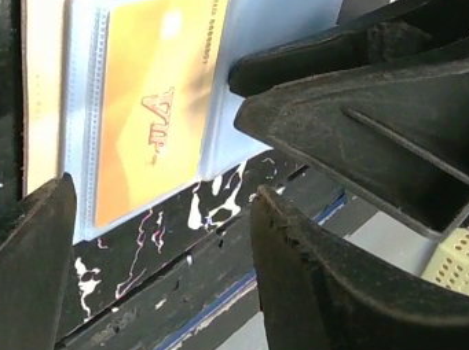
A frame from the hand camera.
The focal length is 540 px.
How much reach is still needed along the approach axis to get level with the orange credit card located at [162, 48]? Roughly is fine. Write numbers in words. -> five centimetres
